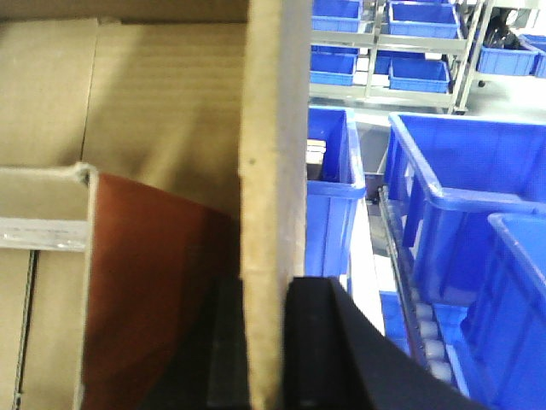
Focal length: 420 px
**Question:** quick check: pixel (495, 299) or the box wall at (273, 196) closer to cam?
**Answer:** That's the box wall at (273, 196).

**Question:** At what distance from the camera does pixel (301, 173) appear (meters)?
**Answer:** The depth is 0.143 meters.

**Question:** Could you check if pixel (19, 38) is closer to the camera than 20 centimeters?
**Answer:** Nope

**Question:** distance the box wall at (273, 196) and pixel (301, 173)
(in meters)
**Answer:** They're about 0.071 meters apart.

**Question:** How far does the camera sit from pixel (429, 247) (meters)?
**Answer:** Somewhere near 0.576 meters.

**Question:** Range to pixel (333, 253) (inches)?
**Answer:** Its depth is about 26.2 inches.

